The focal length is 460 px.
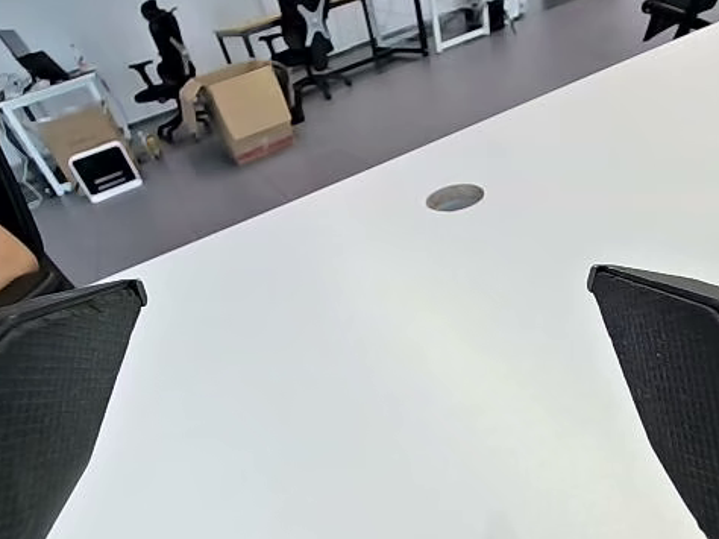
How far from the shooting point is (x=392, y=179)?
0.518 metres

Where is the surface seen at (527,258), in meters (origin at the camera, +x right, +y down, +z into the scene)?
(0.127, -0.008, 0.359)

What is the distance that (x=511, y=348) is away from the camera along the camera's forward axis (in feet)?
0.940

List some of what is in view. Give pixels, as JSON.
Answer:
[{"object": "round grey cable port", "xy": [457, 199]}, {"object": "brown cardboard box", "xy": [249, 110]}]

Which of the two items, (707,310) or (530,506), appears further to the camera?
(530,506)

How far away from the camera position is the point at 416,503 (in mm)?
218

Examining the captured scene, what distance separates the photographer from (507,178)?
469 millimetres

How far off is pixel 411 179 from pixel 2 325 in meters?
0.472

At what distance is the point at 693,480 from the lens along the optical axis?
0.074 meters

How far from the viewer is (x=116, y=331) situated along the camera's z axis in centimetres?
8.6

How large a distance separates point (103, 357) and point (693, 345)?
0.098 meters

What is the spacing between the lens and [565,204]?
0.408m

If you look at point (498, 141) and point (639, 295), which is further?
point (498, 141)

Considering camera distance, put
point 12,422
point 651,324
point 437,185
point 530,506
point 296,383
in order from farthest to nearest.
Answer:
point 437,185 → point 296,383 → point 530,506 → point 651,324 → point 12,422

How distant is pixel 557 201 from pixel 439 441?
263mm

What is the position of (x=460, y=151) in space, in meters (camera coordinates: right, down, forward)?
(0.116, -0.137, 0.540)

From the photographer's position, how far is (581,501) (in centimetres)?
20.5

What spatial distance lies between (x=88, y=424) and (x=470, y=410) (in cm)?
21.4
